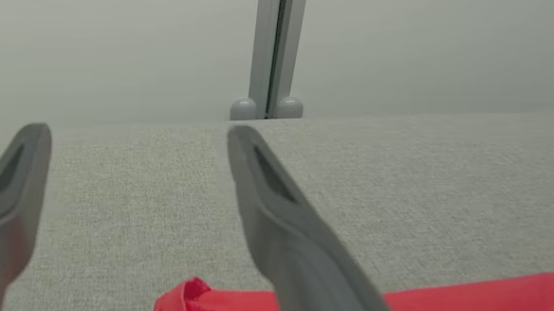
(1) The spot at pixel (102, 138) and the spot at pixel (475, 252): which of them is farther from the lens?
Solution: Probably the spot at pixel (102, 138).
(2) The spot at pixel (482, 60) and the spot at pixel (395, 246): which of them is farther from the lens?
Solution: Probably the spot at pixel (482, 60).
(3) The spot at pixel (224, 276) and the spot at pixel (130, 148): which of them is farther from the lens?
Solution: Probably the spot at pixel (130, 148).
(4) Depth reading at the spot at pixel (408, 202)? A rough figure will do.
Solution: Roughly 0.33 m from the viewpoint.
